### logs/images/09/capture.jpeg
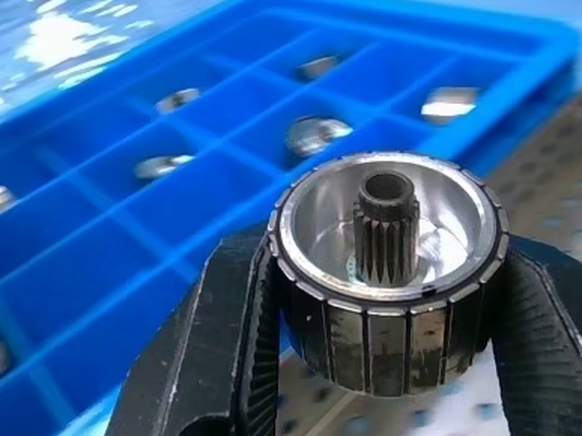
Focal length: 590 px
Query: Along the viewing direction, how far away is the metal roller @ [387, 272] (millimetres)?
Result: 82mm.
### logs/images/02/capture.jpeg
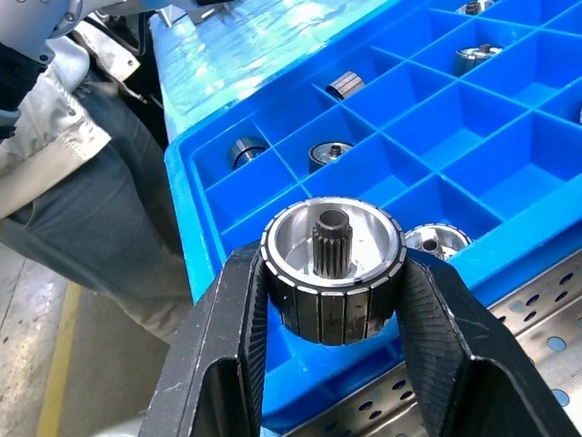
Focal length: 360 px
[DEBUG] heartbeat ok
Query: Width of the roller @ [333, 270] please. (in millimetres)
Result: 32mm.
